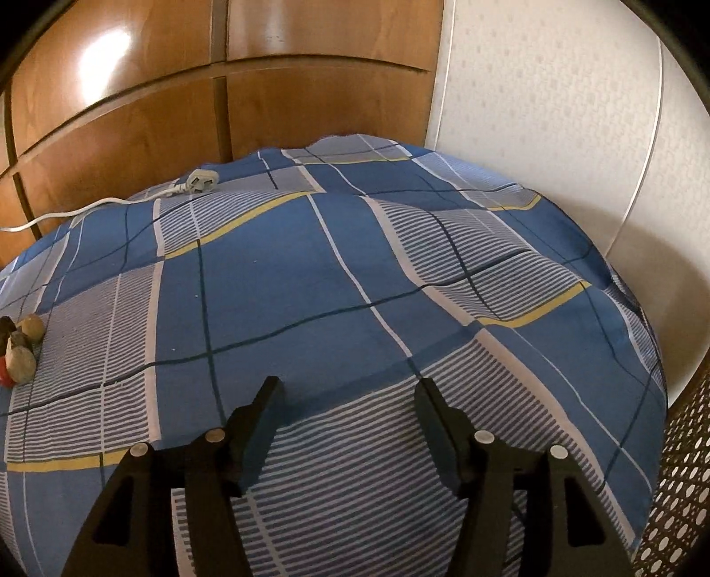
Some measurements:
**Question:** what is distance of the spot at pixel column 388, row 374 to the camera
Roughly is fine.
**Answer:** 0.12 metres.

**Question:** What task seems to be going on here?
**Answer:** Perhaps picking up items from a bed

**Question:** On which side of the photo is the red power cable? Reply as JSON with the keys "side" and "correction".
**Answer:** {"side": "left", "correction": "The power cable is white, not red."}

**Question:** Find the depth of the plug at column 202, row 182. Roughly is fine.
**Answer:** 0.24 metres.

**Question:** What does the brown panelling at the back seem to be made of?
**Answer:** Polished wood

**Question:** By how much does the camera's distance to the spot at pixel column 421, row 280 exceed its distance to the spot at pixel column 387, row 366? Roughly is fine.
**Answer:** 0.05 metres.

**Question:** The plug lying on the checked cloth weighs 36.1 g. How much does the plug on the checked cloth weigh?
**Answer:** 36.1 g

